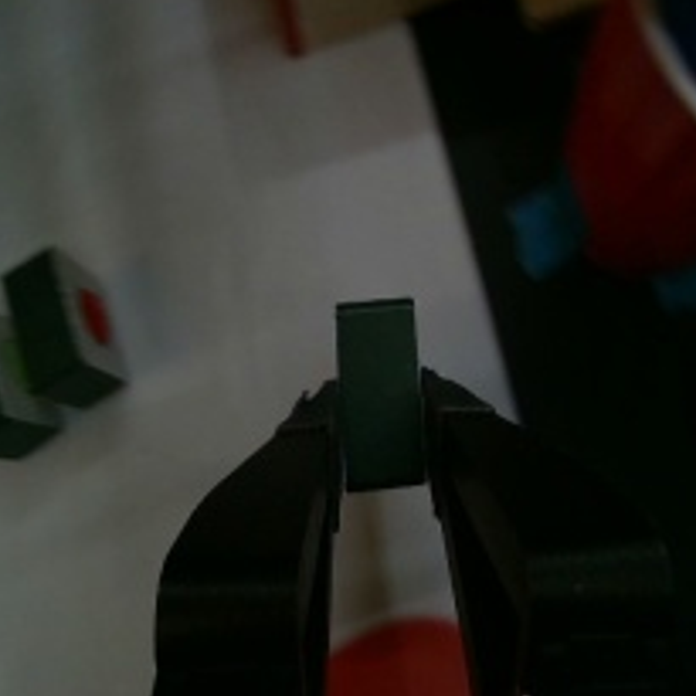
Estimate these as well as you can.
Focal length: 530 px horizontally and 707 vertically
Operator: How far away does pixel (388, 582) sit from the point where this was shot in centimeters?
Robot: It's about 20.4 cm away.
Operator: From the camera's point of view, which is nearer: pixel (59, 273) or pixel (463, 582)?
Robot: Pixel (463, 582), it seems.
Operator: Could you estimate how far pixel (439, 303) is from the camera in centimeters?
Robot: About 22.0 cm.
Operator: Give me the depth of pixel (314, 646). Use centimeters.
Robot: 10.2 cm or so.
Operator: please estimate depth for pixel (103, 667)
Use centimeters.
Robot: Roughly 20.3 cm.
